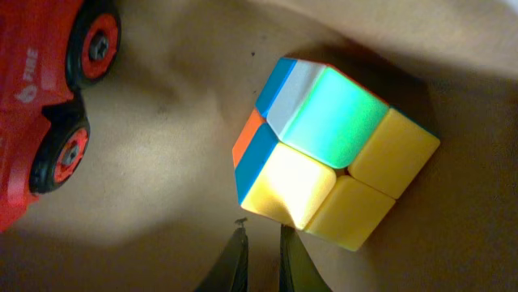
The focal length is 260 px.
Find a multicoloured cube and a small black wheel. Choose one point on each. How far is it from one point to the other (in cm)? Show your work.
Multicoloured cube: pixel (322, 126), depth: about 8.5 cm
Small black wheel: pixel (94, 41), depth: about 8.3 cm
Offset across the image: about 7.8 cm
Depth offset = 8.5 - 8.3 = 0.2 cm
Straight-line distance = sqrt(offset across the image^2 + depth offset^2) = sqrt(7.8^2 + 0.2^2) = 7.8 cm
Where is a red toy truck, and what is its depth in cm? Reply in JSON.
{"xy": [60, 33], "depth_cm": 7.0}
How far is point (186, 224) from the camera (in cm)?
13.8
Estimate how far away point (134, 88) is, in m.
0.112
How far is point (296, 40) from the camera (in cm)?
11.3
